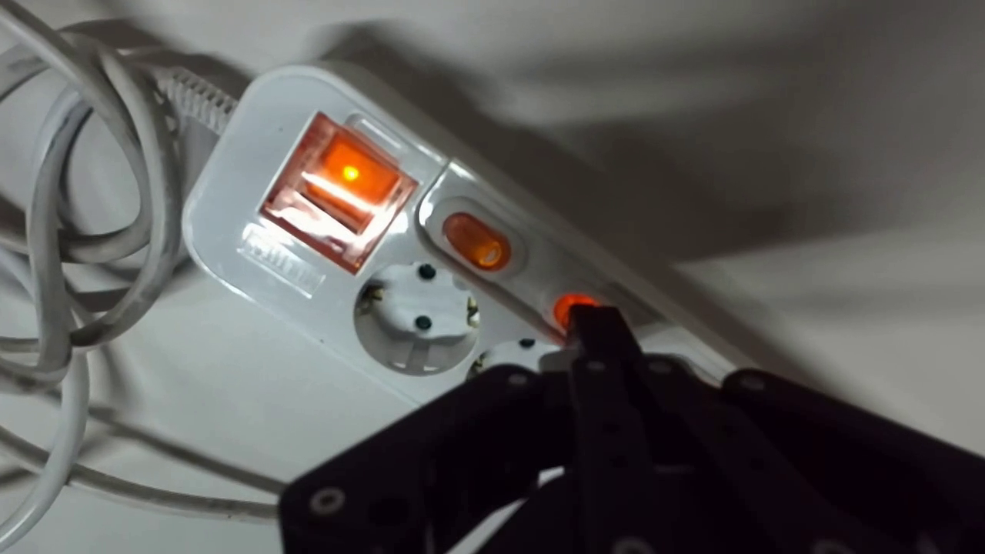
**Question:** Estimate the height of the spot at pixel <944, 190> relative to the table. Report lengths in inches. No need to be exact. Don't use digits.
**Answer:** zero inches

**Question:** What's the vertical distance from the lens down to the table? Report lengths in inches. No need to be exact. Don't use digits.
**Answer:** eight inches

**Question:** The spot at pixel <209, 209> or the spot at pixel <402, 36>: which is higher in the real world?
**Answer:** the spot at pixel <209, 209>

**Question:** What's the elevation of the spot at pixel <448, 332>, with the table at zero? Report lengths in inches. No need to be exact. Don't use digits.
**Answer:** one inch

